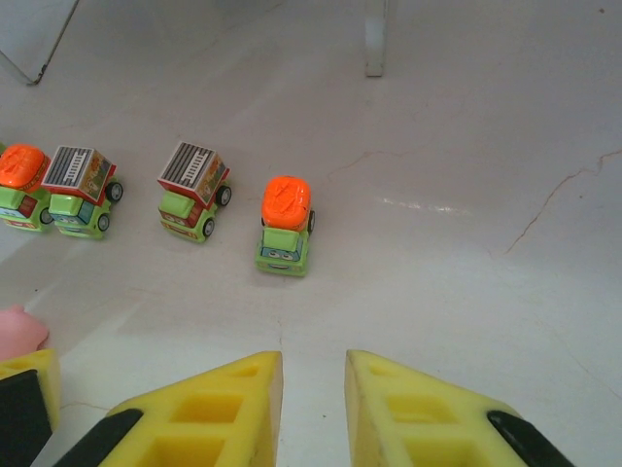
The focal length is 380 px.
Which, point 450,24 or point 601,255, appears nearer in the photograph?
point 601,255

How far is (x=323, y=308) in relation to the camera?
214 mm

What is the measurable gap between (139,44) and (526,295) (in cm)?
34.1

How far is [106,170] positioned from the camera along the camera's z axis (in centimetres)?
24.5

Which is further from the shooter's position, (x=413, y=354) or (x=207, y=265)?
(x=207, y=265)

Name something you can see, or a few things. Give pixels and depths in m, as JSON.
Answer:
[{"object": "orange-topped truck", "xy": [285, 229], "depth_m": 0.203}]

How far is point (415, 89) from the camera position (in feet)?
0.86

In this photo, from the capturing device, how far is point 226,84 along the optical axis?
28.7cm

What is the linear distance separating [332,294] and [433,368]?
6.5 centimetres

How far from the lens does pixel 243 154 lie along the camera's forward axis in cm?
26.1

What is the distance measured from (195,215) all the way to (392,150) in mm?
130

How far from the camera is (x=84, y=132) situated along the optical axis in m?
0.29

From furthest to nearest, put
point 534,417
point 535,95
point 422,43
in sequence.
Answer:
point 422,43 → point 535,95 → point 534,417

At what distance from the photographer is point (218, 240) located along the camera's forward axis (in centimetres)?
23.8

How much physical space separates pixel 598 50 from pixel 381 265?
0.702 feet

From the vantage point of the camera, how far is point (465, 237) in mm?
220

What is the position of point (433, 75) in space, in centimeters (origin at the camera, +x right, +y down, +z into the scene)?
(8.8, -11.1, 26.7)

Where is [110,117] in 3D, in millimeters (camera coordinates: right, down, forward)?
(-152, -89, 290)
